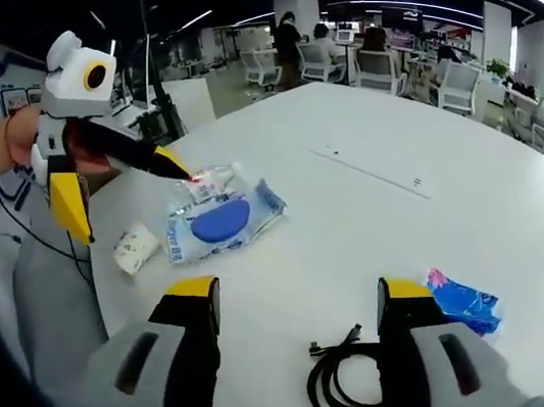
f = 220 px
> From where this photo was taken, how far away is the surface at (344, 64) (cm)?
It's 252.9 cm away.
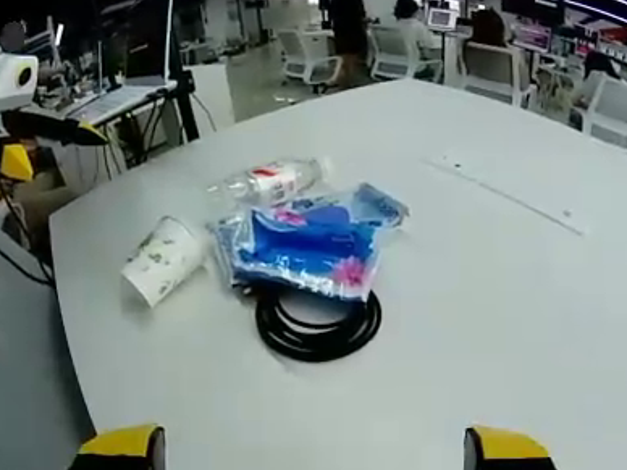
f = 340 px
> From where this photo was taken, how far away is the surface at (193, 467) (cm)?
It's 19.2 cm away.
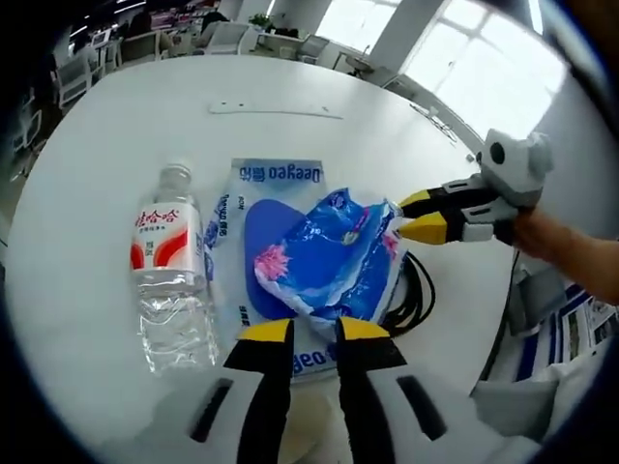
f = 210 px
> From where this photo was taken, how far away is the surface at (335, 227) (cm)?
It's 18.1 cm away.
